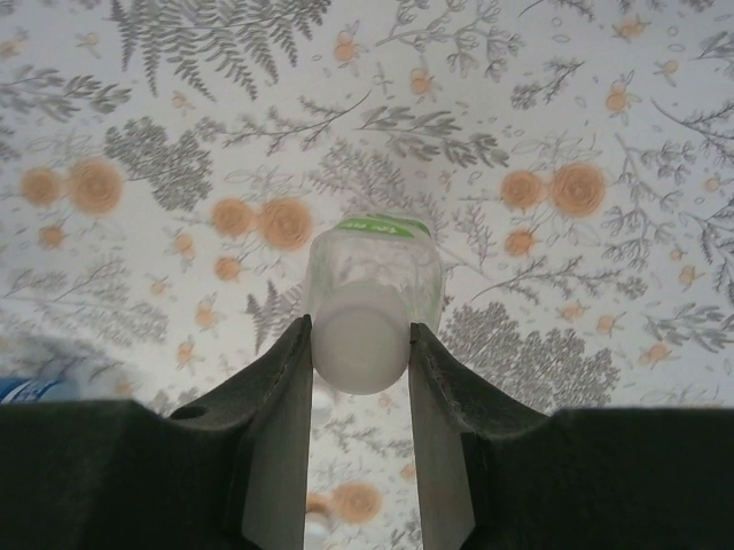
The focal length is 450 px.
Say the depth of the white cap at (360, 335). Reply in plain English. From the lens, the white cap at (360, 335) is about 13.9 cm away.
Which is closer to where the photo was taken from, pixel (444, 293) or pixel (430, 461)? Reply in plain English. Of pixel (444, 293) and pixel (430, 461), nearest the camera position is pixel (430, 461).
How much distance separates the camera from the green-tinted bottle at (373, 261)? Reply in plain English. The green-tinted bottle at (373, 261) lies at roughly 18.0 cm from the camera.
Tell me the distance between the camera and pixel (291, 25). Reply in plain English. Seen from the camera, pixel (291, 25) lies at a depth of 31.5 cm.
Distance of pixel (673, 226) from the lens? Reply in plain English. Pixel (673, 226) appears at a camera distance of 33.0 cm.
Estimate the distance from the camera to pixel (185, 309). Reply in plain English. The distance between the lens and pixel (185, 309) is 35.3 cm.
